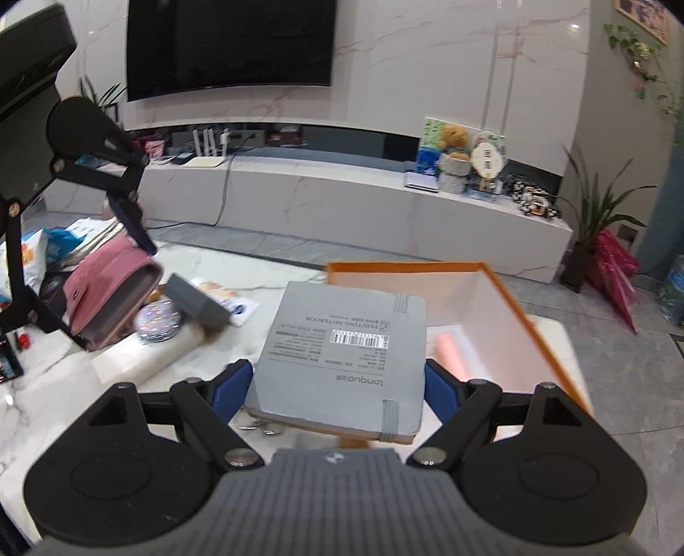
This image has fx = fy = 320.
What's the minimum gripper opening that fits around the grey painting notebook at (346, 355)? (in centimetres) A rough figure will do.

7 centimetres

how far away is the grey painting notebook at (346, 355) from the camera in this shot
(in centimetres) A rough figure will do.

14 centimetres

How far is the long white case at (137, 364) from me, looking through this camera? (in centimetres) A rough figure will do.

33 centimetres

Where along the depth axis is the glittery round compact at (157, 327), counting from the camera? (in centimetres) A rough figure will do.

36 centimetres

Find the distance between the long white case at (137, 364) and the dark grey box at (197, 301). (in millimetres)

112 millimetres

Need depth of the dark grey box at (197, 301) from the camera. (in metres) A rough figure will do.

0.37 metres

